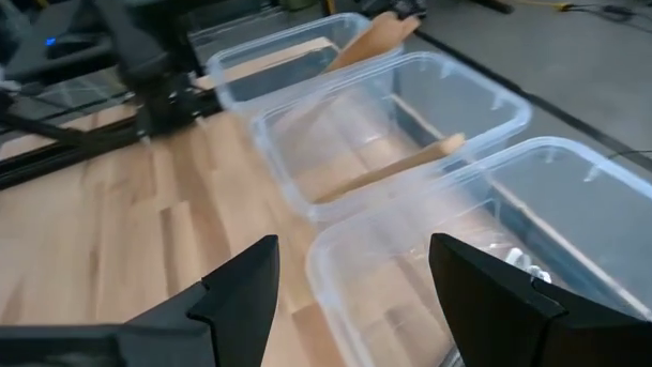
Taking 20 centimeters as the threshold, is the spot at pixel (421, 259) beyond it from the camera? -> yes
Quick check: how far is the spot at pixel (540, 222) from the spot at pixel (390, 296), in centimeters? -> 19.2
I need to know if the spot at pixel (475, 363) is closer than 12 centimeters to the camera. -> yes
Report the depth value at the spot at pixel (628, 27). I need it in centimeters. -> 241.1
Ranking the spot at pixel (390, 296) and the spot at pixel (61, 188) by distance from the camera, which comes out farther? -> spot at pixel (61, 188)
The spot at pixel (61, 188) is how far from the spot at pixel (628, 27), in centimeters? -> 334.2
